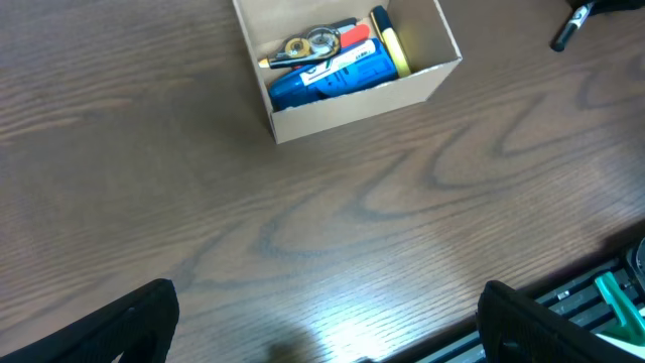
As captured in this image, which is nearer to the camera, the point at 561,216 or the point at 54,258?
the point at 54,258

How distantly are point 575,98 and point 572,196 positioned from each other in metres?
0.130

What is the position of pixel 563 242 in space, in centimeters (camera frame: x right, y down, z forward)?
(28.4, 7.2, 38.5)

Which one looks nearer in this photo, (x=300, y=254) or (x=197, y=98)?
(x=300, y=254)

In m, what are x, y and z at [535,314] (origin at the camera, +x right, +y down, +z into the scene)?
(0.047, 0.029, 0.072)

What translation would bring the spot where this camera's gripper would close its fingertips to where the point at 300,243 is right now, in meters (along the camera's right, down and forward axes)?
(-0.026, 0.035, 0.270)

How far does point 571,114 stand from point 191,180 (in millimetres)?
477

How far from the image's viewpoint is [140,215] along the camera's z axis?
0.360 meters

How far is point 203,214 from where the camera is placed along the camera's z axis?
1.195ft

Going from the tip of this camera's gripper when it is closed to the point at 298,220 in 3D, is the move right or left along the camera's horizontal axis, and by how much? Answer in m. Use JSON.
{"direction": "left", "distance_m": 0.029}

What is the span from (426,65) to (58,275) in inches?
18.08

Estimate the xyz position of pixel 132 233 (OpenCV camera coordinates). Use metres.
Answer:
(-0.211, 0.056, 0.356)

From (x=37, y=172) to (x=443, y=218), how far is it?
462 millimetres

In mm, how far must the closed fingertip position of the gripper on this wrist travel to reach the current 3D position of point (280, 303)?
279

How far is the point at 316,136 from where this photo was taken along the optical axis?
1.274ft

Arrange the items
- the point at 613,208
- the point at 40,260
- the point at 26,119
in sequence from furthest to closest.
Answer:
the point at 613,208 → the point at 26,119 → the point at 40,260

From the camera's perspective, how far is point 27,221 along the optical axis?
351 mm

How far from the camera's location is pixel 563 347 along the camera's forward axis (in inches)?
2.45

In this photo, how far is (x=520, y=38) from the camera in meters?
0.430

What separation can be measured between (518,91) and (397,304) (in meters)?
0.307

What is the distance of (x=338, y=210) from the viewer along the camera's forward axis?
0.375m

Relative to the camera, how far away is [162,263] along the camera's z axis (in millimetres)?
352

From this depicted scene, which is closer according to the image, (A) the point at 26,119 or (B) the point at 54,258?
(B) the point at 54,258

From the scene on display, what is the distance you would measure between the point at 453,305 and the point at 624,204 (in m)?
0.253

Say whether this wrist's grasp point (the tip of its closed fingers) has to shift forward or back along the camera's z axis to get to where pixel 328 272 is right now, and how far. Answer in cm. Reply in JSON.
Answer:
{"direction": "forward", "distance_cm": 26.7}

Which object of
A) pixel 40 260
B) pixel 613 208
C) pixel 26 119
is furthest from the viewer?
pixel 613 208

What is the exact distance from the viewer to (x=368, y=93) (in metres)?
0.311
